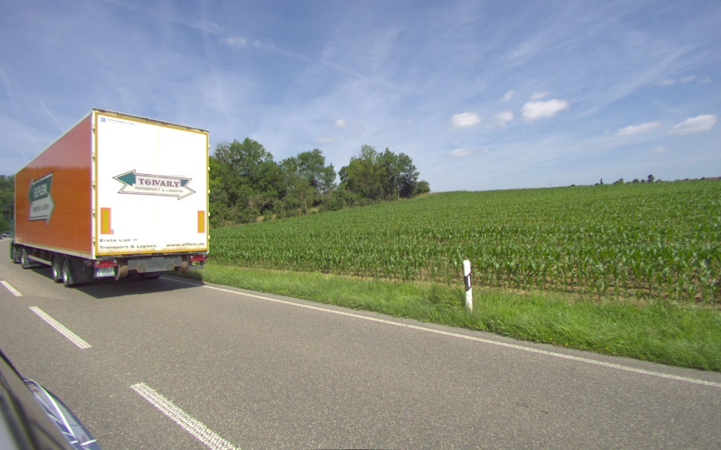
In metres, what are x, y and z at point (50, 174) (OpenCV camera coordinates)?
(-8.94, -1.39, 10.99)

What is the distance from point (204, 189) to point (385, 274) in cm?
690

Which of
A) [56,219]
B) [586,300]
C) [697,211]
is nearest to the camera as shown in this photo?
[586,300]

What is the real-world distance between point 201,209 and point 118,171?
5.50 ft

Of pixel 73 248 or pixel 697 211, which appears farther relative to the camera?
pixel 697 211

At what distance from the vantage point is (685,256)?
8.39 metres

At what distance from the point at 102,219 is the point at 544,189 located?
75.7 m

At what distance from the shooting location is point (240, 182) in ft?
28.6

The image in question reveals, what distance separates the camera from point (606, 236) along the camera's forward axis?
13.3 m

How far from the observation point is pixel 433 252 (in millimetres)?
13654

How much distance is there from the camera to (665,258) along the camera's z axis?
8799mm

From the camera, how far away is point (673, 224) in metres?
15.9

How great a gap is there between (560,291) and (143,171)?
29.7 feet

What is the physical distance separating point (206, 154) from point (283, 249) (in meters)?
11.3

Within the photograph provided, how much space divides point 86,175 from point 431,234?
1667cm

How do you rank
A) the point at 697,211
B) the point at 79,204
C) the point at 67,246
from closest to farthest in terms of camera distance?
the point at 79,204, the point at 67,246, the point at 697,211

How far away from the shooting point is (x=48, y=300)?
8.32 m

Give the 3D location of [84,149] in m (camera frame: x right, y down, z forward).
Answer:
(-5.93, -1.60, 8.22)

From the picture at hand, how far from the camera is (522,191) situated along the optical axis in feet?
240

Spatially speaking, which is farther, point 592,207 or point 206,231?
point 592,207

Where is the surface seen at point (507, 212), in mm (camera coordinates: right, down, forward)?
(12458, -875, 30589)

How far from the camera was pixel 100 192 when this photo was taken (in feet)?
24.4

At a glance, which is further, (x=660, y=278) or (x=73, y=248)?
(x=73, y=248)
